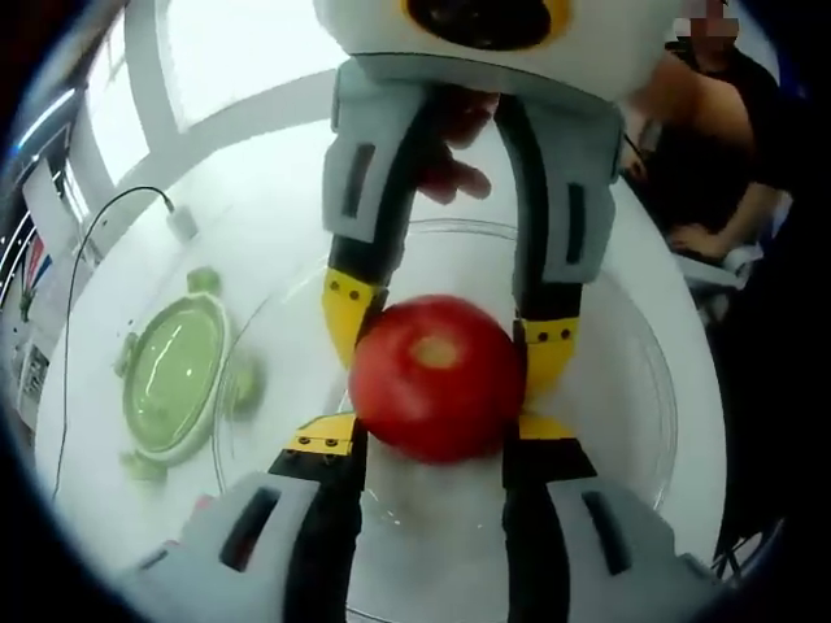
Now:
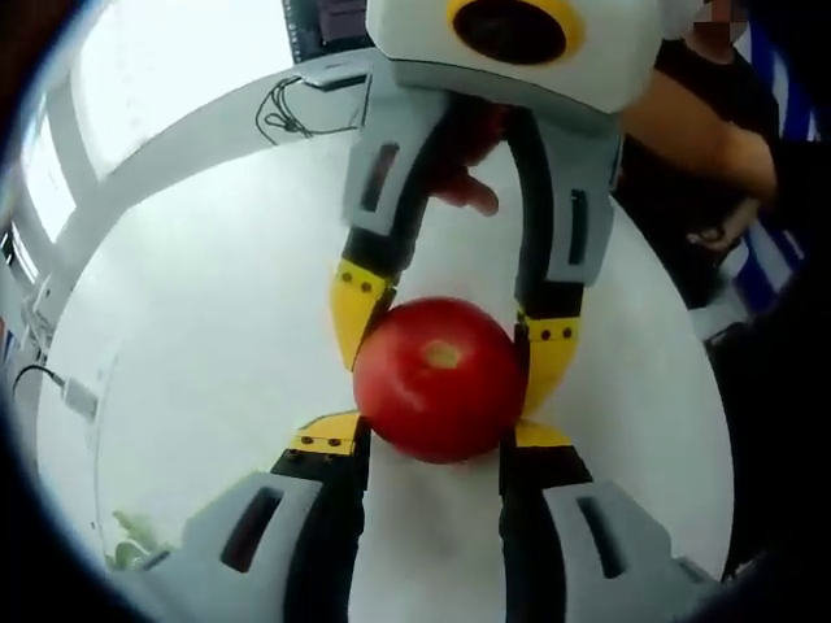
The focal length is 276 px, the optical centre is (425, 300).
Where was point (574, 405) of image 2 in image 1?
hidden
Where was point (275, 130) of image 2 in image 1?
hidden
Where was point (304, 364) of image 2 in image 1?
hidden
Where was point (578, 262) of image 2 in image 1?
on the gripper
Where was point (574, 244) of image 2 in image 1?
on the gripper
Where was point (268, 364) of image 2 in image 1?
hidden
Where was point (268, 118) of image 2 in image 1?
hidden
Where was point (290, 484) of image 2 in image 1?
on the gripper
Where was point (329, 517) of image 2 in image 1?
on the gripper
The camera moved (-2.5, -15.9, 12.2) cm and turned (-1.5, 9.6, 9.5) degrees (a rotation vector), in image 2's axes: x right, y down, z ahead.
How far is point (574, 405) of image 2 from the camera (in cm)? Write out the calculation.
Same point in image 1: hidden, so can't triangulate
Depth by eye ~ 12.9 cm
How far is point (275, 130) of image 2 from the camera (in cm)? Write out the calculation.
Same point in image 1: hidden, so can't triangulate
Depth by eye ~ 43.2 cm
